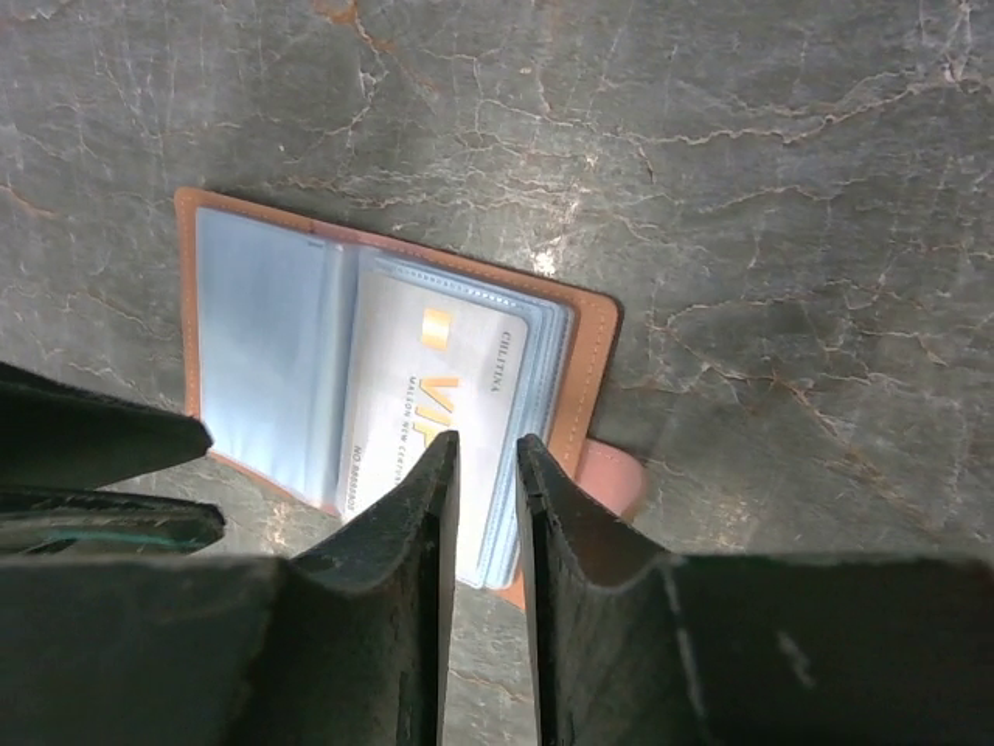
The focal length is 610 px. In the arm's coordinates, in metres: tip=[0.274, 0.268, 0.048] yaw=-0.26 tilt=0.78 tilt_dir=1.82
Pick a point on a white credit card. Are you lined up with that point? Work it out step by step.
White credit card: at (437, 356)
Going straight down, the gripper lands at: (533, 413)
Gap right in the image ≈ -0.030 m
Gap up in the image ≈ 0.015 m
Image right, in the arm's axes = (cos(yaw), sin(yaw)) = (cos(-0.26), sin(-0.26)) = (0.966, -0.257)
Image up, in the arm's axes = (-sin(yaw), cos(yaw)) = (0.257, 0.966)
Move = gap right * image right + gap up * image up = -0.030 * (0.966, -0.257) + 0.015 * (0.257, 0.966) = (-0.025, 0.022) m
New position = tip + move = (0.274, 0.268) + (-0.025, 0.022) = (0.249, 0.290) m
Length of the move = sqrt((-0.025)^2 + 0.022^2) = 0.033 m
Lined up (within 0.02 m)? 0.033 >= 0.02, so no
